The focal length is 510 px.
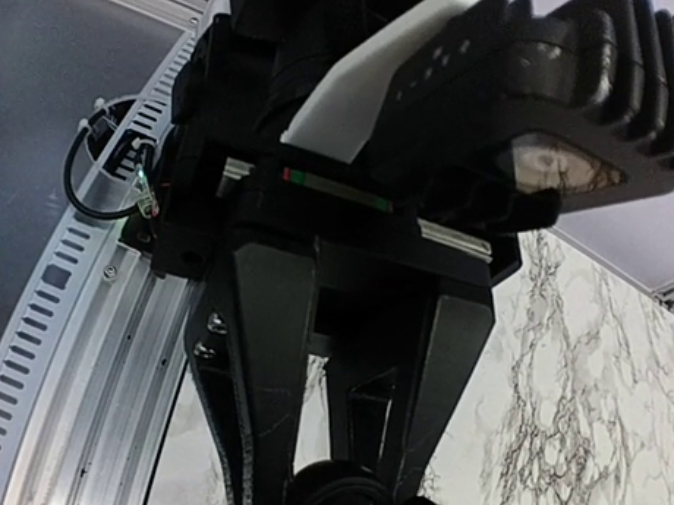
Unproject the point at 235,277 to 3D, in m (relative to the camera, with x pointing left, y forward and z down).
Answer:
(0.021, 0.104, 0.005)

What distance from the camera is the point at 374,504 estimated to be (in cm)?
9.8

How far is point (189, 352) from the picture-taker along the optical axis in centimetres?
14.2

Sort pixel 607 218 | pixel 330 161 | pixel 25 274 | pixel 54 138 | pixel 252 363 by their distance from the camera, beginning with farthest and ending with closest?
1. pixel 607 218
2. pixel 54 138
3. pixel 25 274
4. pixel 330 161
5. pixel 252 363

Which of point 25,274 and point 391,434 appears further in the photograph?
point 25,274

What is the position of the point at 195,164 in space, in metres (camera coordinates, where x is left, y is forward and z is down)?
(0.035, 0.120, -0.022)

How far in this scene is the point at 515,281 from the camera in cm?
54.0

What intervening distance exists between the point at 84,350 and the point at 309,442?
0.17 m

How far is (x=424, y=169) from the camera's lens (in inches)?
3.30

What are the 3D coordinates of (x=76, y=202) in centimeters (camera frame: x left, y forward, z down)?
(19.3, 34.1, -3.8)

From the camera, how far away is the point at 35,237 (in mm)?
326

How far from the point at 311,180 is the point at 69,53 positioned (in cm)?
41.7

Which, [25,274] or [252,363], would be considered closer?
[252,363]

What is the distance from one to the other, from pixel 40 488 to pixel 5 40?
39.2cm

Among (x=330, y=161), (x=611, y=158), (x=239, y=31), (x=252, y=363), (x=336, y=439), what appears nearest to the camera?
(x=611, y=158)

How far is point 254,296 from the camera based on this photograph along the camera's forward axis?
0.341 feet

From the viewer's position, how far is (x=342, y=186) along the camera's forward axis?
0.406 ft

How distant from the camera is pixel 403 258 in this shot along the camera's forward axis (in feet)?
0.40

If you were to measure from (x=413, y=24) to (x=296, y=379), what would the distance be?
73 millimetres

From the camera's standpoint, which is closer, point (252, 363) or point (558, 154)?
point (558, 154)

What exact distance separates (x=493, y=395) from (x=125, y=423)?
0.33 metres

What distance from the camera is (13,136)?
34.9 centimetres

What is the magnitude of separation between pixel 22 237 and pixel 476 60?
1.179ft
